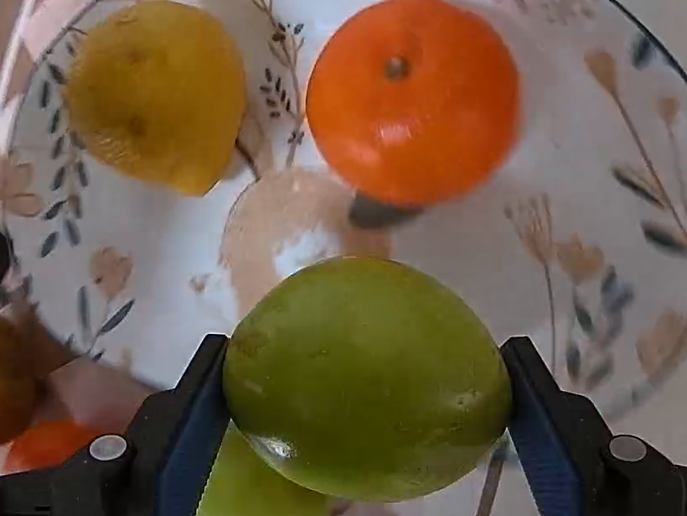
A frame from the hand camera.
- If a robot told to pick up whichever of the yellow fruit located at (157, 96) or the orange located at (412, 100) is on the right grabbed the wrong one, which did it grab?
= the yellow fruit
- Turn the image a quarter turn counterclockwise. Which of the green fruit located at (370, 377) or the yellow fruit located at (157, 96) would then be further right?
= the green fruit
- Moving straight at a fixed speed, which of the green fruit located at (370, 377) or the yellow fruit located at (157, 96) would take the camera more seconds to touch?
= the yellow fruit
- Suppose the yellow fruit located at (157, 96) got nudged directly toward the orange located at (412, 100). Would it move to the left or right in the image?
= right
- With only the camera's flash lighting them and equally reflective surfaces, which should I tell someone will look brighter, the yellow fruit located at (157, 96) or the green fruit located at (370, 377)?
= the green fruit
